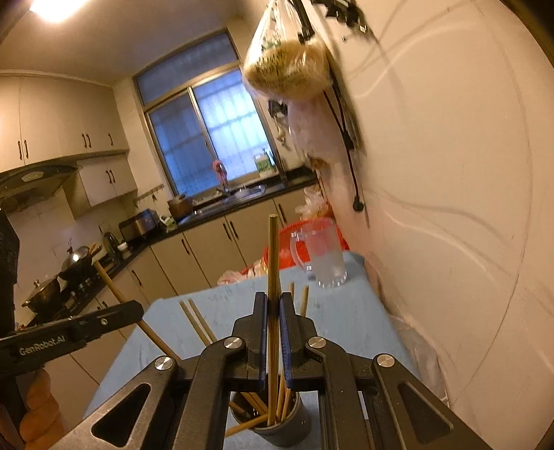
> What is the range offset of the spot at (168, 82) behind the spot at (297, 224)? Use a full sentence.
Depth-wise, the spot at (168, 82) exceeds the spot at (297, 224) by 0.76m.
> Please report the distance between the lens and the spot at (346, 161). Use a full sentence.
The distance between the lens and the spot at (346, 161) is 0.65m.
> Checking: how far is the spot at (283, 138) from my camera right now? Use a full sentence.
In camera coordinates, the spot at (283, 138) has a depth of 1.71m.
> Can you tell how far the spot at (250, 68) is from the camera? Use a full sentence.
The camera sees the spot at (250, 68) at a depth of 0.48m.
